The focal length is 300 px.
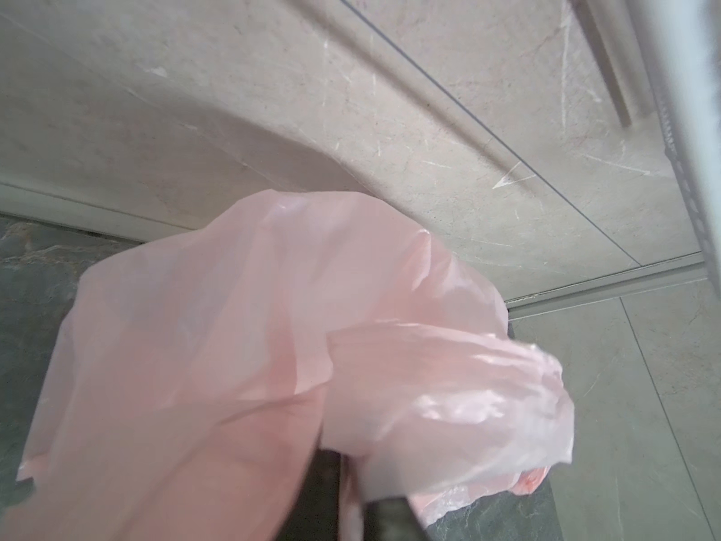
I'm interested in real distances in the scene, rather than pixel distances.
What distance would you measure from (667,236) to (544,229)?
200mm

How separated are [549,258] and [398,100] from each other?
1.241 ft

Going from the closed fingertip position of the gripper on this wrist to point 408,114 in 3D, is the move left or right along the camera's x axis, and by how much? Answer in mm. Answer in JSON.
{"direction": "right", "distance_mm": 33}

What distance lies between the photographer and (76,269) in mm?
207

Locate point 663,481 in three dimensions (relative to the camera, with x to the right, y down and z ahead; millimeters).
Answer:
(479, 312, 511)

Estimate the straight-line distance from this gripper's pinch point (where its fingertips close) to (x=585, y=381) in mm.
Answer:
667

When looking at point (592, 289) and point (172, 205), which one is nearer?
point (172, 205)

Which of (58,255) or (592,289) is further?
(592,289)

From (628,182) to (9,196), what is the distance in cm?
49.0

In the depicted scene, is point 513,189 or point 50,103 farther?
point 513,189

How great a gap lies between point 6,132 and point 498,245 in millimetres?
449

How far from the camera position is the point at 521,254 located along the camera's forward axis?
1.388ft

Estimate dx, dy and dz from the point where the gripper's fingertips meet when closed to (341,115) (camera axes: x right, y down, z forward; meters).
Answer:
(-0.008, -0.137, 0.088)

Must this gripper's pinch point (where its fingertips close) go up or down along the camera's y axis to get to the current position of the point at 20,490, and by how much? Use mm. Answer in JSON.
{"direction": "down", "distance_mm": 69}

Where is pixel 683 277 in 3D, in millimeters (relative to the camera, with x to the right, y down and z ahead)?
(524, 11, 511)

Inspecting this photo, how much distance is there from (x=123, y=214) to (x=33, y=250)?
58mm

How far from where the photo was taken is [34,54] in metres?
0.14

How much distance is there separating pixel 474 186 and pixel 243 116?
0.632 feet

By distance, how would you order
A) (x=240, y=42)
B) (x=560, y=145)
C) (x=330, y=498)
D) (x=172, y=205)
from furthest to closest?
(x=172, y=205)
(x=560, y=145)
(x=240, y=42)
(x=330, y=498)

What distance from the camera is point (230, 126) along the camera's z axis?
0.18m

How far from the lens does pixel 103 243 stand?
0.22 m

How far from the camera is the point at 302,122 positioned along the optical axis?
18.6cm

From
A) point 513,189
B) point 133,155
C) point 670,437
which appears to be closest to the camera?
point 133,155

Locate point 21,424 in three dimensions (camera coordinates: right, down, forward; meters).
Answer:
(-0.199, 0.084, 0.175)

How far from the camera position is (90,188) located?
0.22m

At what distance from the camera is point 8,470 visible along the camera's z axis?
16.8 centimetres

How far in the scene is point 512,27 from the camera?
0.14 meters
